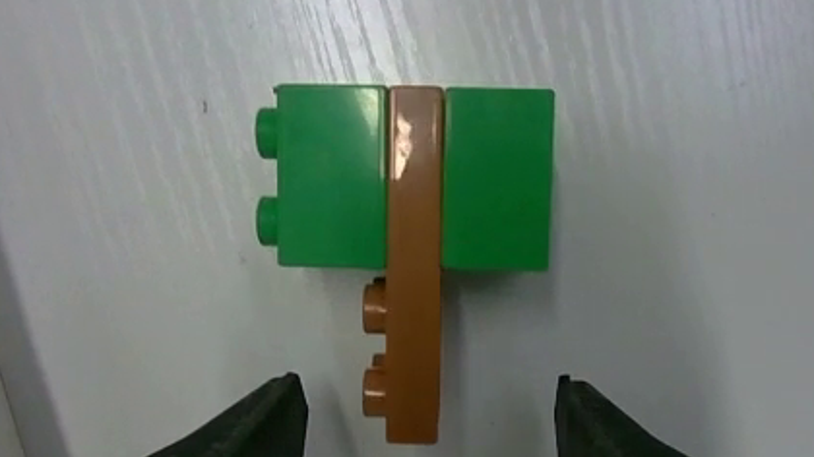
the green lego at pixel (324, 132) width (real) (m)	0.018
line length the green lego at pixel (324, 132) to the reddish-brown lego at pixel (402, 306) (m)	0.032
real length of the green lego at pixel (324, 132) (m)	0.030
